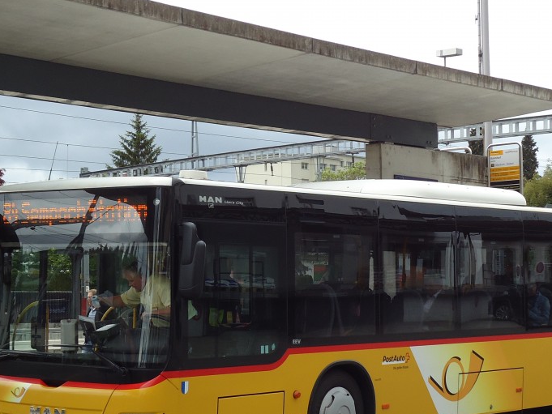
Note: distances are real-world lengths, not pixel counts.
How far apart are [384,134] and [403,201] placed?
541 centimetres

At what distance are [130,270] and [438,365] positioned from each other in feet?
13.7

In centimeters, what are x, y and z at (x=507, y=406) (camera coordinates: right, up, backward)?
(288, -247, -1266)

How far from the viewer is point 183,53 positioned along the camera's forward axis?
41.2 ft

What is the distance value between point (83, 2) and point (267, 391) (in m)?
4.28

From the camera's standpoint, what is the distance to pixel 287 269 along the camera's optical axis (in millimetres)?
10284

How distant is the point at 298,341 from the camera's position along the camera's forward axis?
33.6 feet

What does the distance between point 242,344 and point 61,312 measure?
5.58 ft

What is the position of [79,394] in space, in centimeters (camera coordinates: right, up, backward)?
(-175, -166, -925)

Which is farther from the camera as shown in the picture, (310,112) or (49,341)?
(310,112)

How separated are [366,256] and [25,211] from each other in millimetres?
3543

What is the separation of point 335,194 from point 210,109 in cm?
390

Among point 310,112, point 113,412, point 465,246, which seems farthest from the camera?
point 310,112

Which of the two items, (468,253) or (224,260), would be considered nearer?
(224,260)

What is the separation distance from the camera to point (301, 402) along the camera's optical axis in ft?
33.5

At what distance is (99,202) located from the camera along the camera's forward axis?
962cm

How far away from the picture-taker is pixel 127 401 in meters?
8.99

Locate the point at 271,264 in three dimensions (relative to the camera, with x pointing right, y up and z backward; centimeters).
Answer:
(-4, -57, -1017)

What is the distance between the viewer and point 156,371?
905cm

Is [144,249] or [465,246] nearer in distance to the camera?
[144,249]

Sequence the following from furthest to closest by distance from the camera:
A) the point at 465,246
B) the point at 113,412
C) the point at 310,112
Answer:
the point at 310,112 > the point at 465,246 > the point at 113,412

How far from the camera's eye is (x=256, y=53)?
12760 mm

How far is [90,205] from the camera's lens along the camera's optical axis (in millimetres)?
9681
